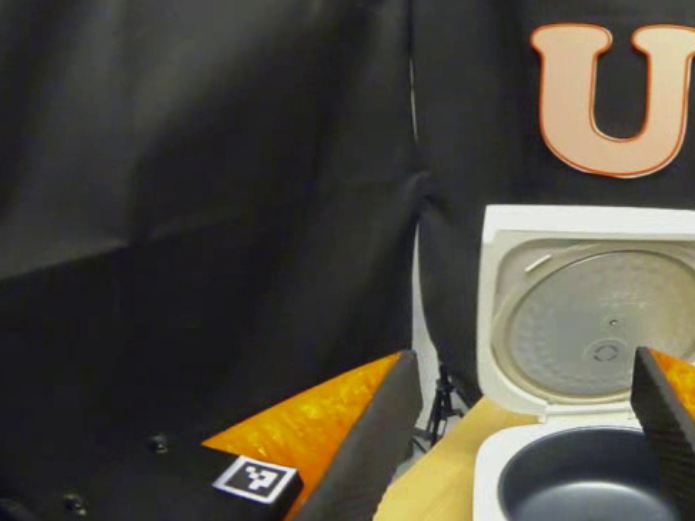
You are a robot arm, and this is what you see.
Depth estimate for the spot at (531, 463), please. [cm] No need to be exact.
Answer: 39 cm.
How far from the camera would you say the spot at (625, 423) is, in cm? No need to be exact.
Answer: 39 cm.
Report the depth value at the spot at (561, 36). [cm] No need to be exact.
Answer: 67 cm.
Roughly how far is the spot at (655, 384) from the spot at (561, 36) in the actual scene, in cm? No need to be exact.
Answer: 82 cm.
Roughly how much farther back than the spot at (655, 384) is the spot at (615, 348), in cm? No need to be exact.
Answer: 24 cm.
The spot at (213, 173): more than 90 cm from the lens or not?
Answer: No.
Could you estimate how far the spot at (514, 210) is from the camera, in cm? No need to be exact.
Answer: 32 cm.
